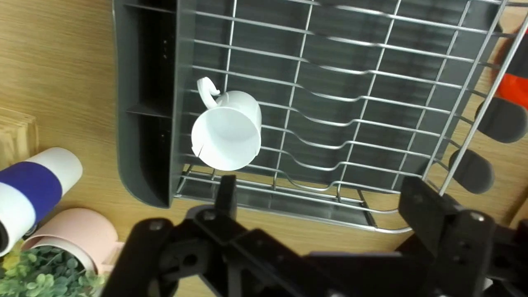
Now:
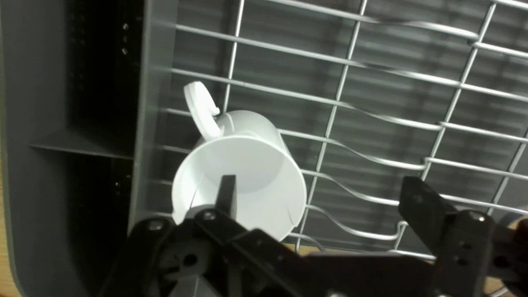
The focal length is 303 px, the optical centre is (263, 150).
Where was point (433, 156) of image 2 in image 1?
[361, 118]
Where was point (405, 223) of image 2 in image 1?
[345, 163]
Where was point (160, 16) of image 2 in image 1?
[183, 49]
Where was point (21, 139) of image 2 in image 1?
[124, 107]
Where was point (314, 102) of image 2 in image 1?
[280, 84]
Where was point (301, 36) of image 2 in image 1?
[269, 43]
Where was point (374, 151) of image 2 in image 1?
[323, 116]
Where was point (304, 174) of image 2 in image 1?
[277, 130]
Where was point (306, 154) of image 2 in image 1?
[278, 117]
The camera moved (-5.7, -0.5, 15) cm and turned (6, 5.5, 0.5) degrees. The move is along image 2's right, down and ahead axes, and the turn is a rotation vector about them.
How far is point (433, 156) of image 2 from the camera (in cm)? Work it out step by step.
In image 1: (361, 118)
Lens distortion: small
With the camera's turn undone = (361, 118) rotated by (-6, -5.5, -0.5) degrees = (329, 150)
Disparity in x = 329 - 433 = -104 px
Pixels from centre = 329 - 263 = 66 px
Depth = (focal length × move right - pixels from centre × move ahead) / disparity = (303 × (-5.7) - 66 × 15) / (-104) = (-1727.1 - 990) / (-104) = -2717.1 / (-104) = 26.1 cm
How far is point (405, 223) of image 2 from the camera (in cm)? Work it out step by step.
In image 1: (345, 163)
Lens distortion: small
With the camera's turn undone = (345, 163) rotated by (-6, -5.5, -0.5) degrees = (315, 194)
Disparity in x = 315 - 405 = -90 px
Pixels from centre = 315 - 263 = 52 px
Depth = (focal length × move right - pixels from centre × move ahead) / disparity = (303 × (-5.7) - 52 × 15) / (-90) = (-1727.1 - 780) / (-90) = -2507.1 / (-90) = 27.9 cm
